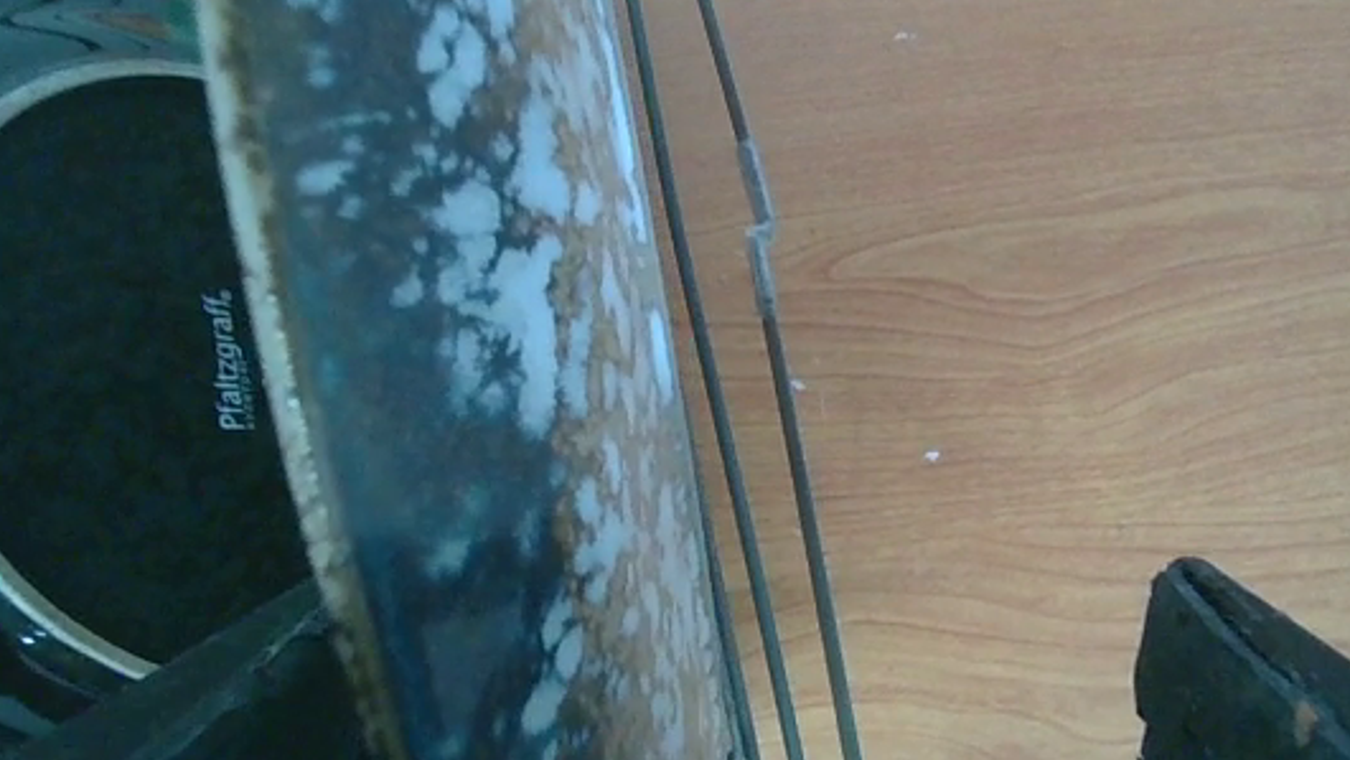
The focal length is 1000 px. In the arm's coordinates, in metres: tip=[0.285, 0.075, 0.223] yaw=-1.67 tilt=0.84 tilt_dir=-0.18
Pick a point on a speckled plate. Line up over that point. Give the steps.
Speckled plate: pixel (433, 169)
Where the gripper would land: (727, 610)
Gap right in the picture ≈ -0.025 m
Gap up in the picture ≈ 0.022 m
Picture right, in the arm's axes = (cos(yaw), sin(yaw)) = (cos(-1.67), sin(-1.67)) = (-0.099, -0.995)
Picture up, in the arm's axes = (-sin(yaw), cos(yaw)) = (0.995, -0.099)
Move = gap right × picture right + gap up × picture up = -0.025 × (-0.099, -0.995) + 0.022 × (0.995, -0.099) = (0.024, 0.023) m
New position = tip + move = (0.285, 0.075) + (0.024, 0.023) = (0.309, 0.098) m
Distance to move = √(0.024² + 0.023²) = 0.033 m
Lined up before the move (within 0.02 m)? 0.033 ≥ 0.02, so no
